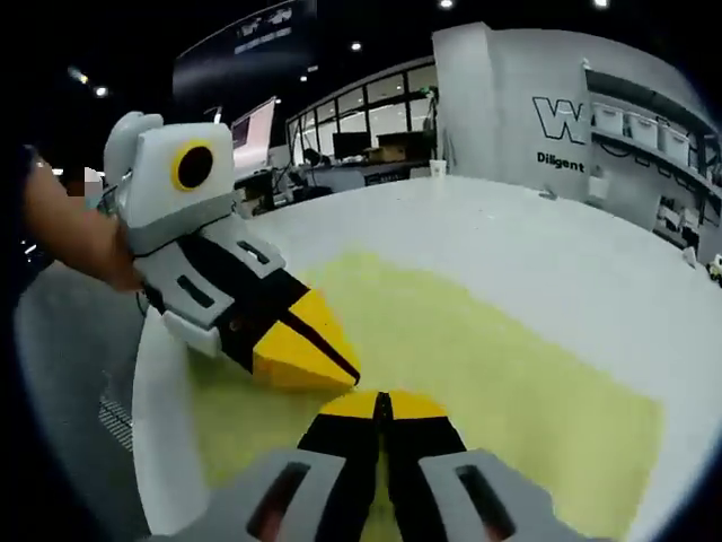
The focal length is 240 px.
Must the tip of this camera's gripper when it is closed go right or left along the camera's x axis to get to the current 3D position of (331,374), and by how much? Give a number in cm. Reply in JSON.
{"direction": "left", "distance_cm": 3.1}

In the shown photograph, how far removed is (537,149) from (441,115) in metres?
1.089

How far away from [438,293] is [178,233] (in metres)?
0.207

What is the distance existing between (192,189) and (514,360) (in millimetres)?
215

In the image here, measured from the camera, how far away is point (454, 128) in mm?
2099

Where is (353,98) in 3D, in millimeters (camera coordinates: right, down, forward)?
(-409, -3629, 3651)

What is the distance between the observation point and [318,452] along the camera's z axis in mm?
60

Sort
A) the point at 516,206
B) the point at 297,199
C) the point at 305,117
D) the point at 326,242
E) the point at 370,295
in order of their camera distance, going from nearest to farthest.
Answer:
the point at 370,295, the point at 326,242, the point at 516,206, the point at 297,199, the point at 305,117

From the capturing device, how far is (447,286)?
22.2 centimetres

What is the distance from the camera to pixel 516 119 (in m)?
1.732

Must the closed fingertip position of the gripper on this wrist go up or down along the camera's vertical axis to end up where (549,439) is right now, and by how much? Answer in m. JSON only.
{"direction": "down", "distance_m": 0.031}

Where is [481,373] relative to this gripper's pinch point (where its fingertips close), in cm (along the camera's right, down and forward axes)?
(5.6, 0.2, 0.5)

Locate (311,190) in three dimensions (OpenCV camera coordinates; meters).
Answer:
(-0.705, -1.048, 2.483)

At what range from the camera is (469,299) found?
0.662ft

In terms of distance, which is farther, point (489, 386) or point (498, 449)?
point (489, 386)

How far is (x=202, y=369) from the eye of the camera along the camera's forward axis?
14.5 centimetres

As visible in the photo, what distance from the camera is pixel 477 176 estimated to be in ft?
7.278

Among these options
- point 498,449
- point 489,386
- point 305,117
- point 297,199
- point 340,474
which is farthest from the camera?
point 305,117

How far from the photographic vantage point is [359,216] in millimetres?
473

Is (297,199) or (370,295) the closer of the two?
(370,295)

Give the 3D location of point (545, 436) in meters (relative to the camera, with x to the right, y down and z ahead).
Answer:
(0.094, 0.084, 0.085)

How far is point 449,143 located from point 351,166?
3.635 ft

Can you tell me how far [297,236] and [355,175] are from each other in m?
1.981

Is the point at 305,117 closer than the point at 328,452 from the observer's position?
No

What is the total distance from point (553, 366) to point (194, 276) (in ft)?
0.739

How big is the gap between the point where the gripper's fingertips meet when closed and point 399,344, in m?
0.038

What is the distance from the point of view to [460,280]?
23.4cm
